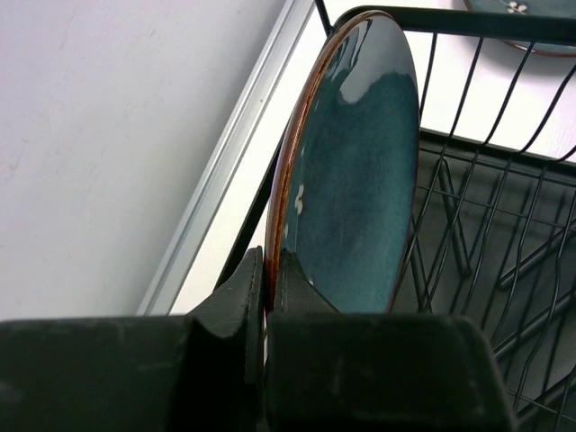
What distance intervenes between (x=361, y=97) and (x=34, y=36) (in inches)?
10.17

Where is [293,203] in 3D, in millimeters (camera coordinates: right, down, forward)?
(1, -5, 146)

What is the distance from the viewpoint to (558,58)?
352mm

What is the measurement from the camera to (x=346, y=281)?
208 mm

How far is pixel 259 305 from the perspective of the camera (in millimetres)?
96

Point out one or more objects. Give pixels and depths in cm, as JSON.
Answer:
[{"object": "plate", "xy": [359, 171], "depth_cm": 20.3}]

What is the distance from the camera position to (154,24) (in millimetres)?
350

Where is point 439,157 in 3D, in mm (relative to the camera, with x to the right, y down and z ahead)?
(141, -56, 333)

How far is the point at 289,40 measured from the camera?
473mm

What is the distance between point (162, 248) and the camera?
17.97 inches

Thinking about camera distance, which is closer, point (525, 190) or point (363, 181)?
point (363, 181)

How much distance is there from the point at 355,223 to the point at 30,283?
311mm

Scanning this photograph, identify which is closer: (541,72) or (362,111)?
(362,111)

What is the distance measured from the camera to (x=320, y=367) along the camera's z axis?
3.1 centimetres

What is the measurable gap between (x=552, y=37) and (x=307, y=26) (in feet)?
1.080

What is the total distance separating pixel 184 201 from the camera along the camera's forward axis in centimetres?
46.7

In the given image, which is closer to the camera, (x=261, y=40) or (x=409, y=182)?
(x=409, y=182)

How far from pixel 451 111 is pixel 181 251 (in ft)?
1.160
